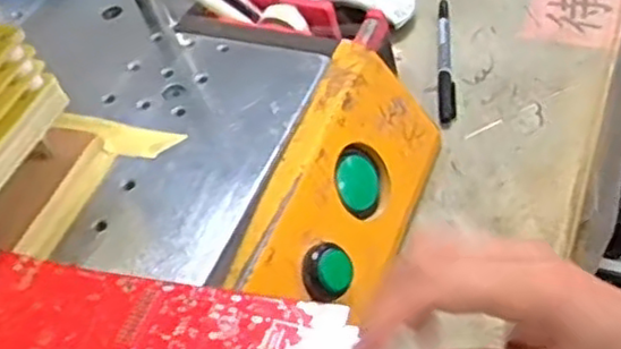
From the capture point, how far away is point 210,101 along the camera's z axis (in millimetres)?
488

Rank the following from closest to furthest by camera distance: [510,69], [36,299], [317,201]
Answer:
[36,299] → [317,201] → [510,69]

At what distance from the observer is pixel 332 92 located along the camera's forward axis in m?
0.475

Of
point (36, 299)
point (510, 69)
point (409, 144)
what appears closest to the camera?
point (36, 299)

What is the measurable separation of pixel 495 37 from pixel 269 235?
0.940 ft

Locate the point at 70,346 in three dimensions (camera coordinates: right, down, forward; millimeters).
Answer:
(-108, 80, 376)

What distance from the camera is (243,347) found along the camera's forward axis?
14.31 inches

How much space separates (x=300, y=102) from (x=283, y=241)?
0.097 meters

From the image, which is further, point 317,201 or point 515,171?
point 515,171

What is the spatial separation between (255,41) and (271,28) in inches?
0.71

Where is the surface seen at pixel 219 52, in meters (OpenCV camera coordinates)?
(-0.057, -0.080, 0.518)

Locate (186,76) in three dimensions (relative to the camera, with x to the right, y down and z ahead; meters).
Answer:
(-0.076, -0.062, 0.507)

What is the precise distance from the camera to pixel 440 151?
0.532 meters

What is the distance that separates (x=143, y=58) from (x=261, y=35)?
3.08 inches

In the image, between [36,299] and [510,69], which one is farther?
[510,69]

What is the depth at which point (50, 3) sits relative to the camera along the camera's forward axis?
23.08 inches

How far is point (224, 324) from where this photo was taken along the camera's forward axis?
14.65 inches

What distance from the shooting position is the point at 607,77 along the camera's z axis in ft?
1.759

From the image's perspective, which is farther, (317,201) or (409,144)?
(409,144)

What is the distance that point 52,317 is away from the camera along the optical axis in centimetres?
38.7

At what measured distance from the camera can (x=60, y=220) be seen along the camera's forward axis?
44.8cm

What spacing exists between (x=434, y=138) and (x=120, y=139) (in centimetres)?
20.4

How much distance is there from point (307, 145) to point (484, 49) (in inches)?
8.50
